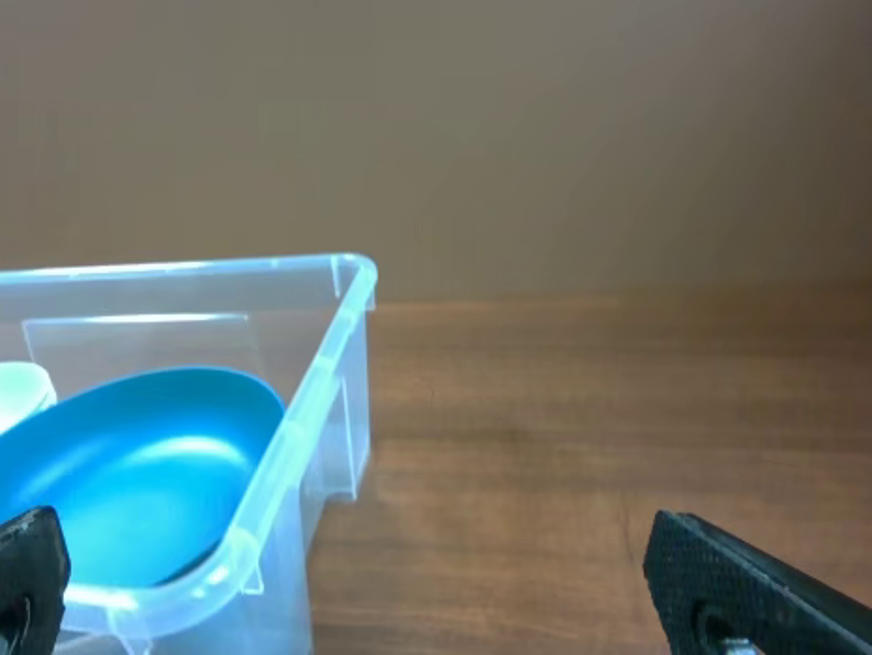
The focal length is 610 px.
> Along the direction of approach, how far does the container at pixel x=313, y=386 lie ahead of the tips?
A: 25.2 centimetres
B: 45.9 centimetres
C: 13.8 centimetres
C: 13.8 centimetres
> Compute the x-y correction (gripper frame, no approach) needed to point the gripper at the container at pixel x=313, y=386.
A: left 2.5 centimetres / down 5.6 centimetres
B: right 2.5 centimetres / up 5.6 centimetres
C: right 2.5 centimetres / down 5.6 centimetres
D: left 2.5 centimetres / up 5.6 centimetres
A: left 2.5 centimetres / down 5.6 centimetres
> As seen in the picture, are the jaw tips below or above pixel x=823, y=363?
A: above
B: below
B: below
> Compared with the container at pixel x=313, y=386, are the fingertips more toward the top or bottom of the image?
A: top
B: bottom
B: bottom
